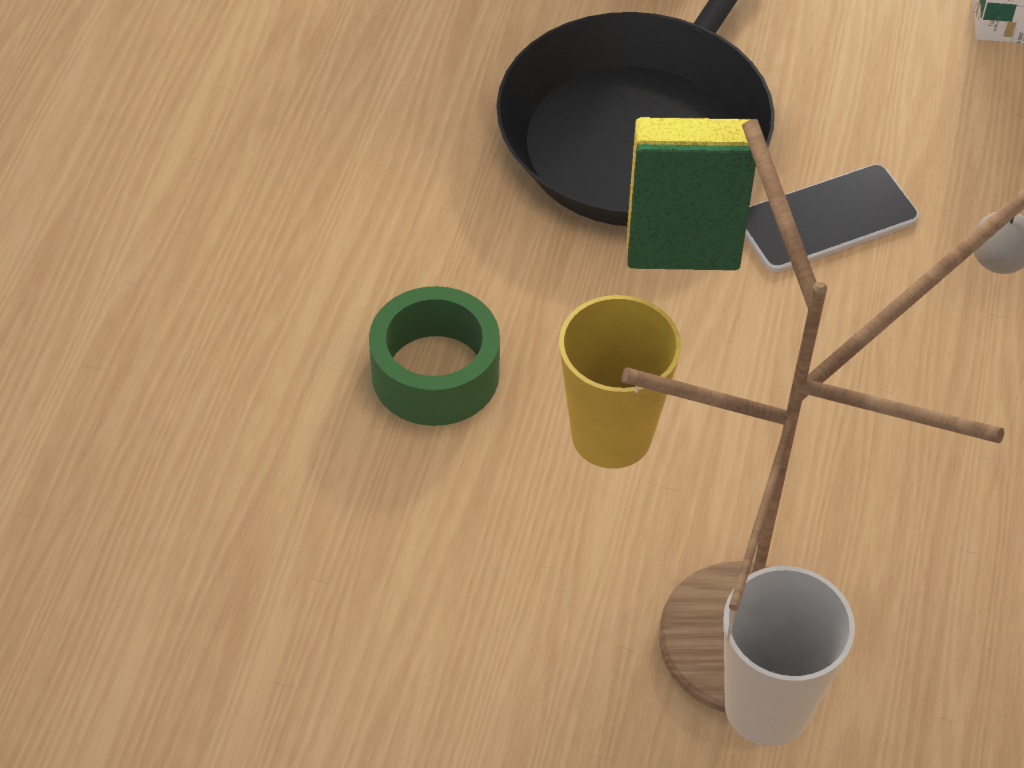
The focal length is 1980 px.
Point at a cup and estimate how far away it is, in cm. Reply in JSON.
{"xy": [603, 358], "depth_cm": 127.7}
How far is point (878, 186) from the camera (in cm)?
170.4
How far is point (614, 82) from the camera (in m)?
1.78
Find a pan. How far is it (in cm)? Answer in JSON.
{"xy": [612, 84], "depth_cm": 177.9}
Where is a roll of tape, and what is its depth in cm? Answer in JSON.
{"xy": [429, 321], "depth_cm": 159.5}
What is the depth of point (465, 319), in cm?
158.0
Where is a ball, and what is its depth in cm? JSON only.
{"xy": [1003, 248], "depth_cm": 122.0}
